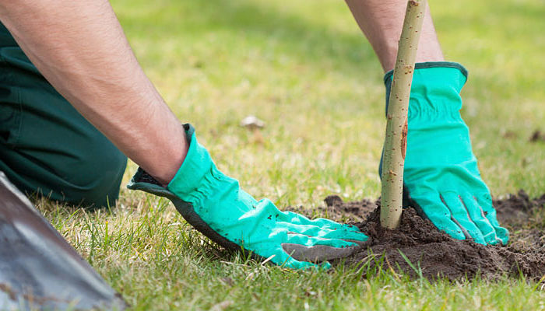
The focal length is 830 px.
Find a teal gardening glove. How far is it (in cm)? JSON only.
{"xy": [248, 215], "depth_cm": 95.2}
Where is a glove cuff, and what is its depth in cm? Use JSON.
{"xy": [433, 88], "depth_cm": 101.2}
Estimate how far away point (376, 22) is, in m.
1.03
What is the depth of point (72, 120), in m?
1.14
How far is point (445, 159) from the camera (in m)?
1.01
